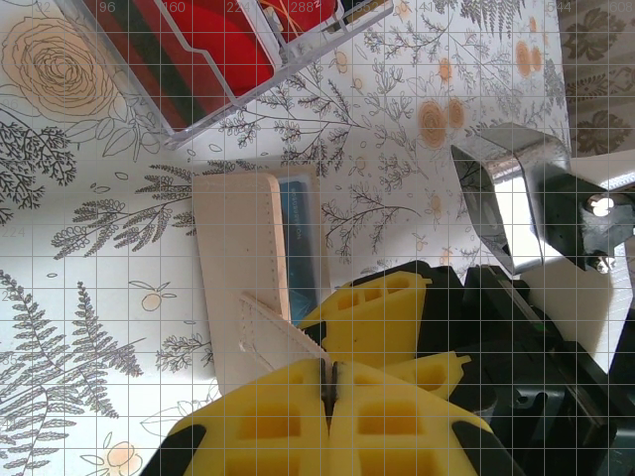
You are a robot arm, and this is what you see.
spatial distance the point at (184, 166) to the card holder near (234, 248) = 6.9 cm
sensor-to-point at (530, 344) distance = 12.6 cm
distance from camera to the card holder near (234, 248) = 14.1 cm
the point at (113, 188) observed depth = 16.7 cm
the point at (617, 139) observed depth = 56.3 cm
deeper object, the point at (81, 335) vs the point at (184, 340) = the point at (184, 340)
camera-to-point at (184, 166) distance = 18.7 cm
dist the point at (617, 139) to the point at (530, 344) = 60.0 cm
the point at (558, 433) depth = 11.8 cm
